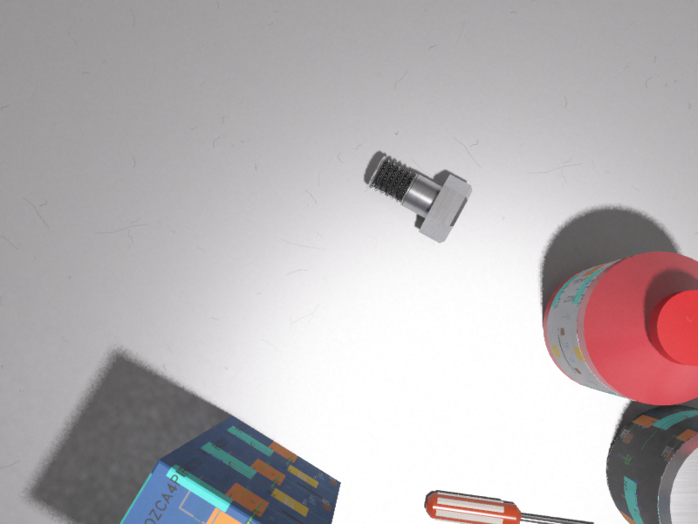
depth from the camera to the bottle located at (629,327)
The camera is 17.1 inches from the bottle located at (629,327).
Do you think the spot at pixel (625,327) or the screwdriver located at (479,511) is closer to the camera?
The spot at pixel (625,327).
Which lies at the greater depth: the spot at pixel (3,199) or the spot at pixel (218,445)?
The spot at pixel (3,199) is further.
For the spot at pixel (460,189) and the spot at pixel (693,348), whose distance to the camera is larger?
That would be the spot at pixel (460,189).
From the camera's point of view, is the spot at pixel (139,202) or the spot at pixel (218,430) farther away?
I think the spot at pixel (139,202).
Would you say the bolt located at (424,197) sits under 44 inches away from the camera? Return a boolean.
true
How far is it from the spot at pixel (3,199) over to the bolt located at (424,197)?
Around 9.4 inches, point to point.
